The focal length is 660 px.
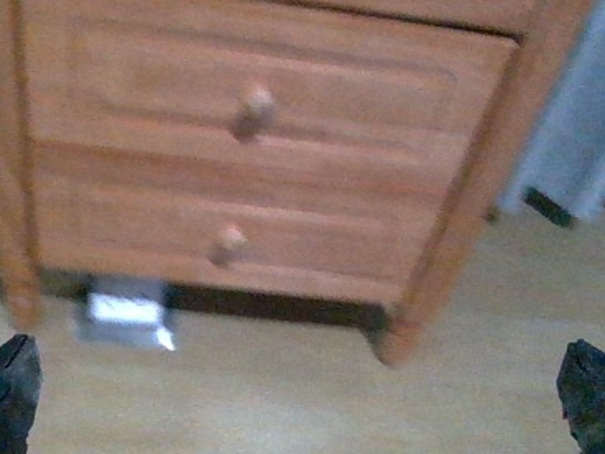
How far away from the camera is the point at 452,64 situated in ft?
1.67

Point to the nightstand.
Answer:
(543,38)

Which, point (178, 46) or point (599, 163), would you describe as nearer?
point (178, 46)

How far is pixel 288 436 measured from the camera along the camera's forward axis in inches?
26.07

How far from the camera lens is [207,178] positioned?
1.829 feet

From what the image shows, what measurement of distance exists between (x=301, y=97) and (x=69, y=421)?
0.38 metres

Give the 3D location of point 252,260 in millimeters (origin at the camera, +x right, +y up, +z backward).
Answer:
(-49, -32, -626)

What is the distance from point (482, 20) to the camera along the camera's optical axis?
49.0 cm

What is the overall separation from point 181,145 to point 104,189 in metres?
0.08

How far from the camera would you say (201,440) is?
2.094ft

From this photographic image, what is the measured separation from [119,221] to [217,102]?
0.15m

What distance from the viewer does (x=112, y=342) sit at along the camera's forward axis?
70.3 cm

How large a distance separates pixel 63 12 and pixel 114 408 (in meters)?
0.38

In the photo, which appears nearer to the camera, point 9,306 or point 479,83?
point 479,83

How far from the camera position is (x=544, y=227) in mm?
1044

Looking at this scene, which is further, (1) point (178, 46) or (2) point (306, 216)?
(2) point (306, 216)

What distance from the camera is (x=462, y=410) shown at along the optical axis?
0.73 meters

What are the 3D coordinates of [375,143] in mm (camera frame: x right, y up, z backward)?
(59, 68, -548)
